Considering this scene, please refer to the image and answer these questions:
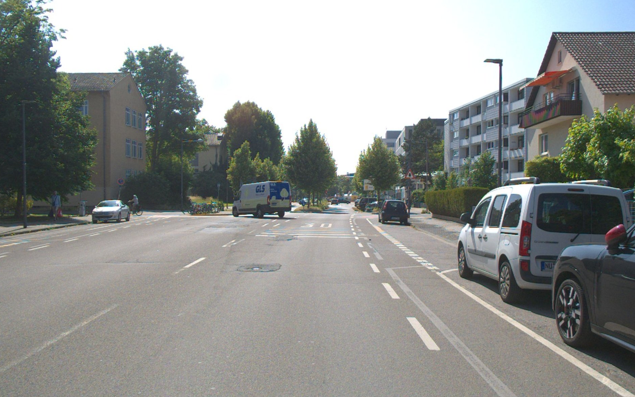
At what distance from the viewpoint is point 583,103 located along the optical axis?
106 ft

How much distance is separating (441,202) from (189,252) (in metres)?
24.5

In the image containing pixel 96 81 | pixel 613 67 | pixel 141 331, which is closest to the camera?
pixel 141 331

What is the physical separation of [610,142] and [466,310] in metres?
10.4

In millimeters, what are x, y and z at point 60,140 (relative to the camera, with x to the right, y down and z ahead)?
(-17163, -3711, 36616)

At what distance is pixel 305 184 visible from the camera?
202 feet

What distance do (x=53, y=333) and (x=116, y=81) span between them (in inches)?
2456

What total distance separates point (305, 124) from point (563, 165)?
152ft

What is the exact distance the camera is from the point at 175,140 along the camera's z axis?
72120 millimetres

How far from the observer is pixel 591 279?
5.51 m

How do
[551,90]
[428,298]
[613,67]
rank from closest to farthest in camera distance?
[428,298]
[613,67]
[551,90]

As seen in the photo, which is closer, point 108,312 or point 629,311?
point 629,311

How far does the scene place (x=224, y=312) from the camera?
288 inches

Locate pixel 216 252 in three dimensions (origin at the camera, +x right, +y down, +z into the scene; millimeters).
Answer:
(-2791, 1414, 15124)

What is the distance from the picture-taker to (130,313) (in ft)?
23.5

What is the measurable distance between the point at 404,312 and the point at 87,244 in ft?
43.9

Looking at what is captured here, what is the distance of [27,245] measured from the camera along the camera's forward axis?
1791cm

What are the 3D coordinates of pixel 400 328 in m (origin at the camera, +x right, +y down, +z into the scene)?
(1.00, 1.48, 6.52)

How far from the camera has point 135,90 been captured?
224 feet

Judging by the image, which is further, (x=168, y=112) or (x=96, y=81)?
(x=168, y=112)

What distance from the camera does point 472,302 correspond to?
823 cm

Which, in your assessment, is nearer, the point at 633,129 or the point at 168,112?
the point at 633,129

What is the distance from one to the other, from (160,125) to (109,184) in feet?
53.0
